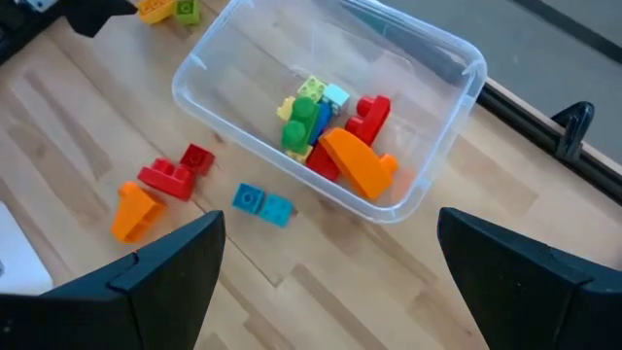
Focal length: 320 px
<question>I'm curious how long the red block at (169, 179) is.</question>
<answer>65 millimetres.</answer>
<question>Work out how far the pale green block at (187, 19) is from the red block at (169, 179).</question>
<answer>257 millimetres.</answer>
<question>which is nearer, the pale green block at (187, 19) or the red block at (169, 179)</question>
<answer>The red block.</answer>
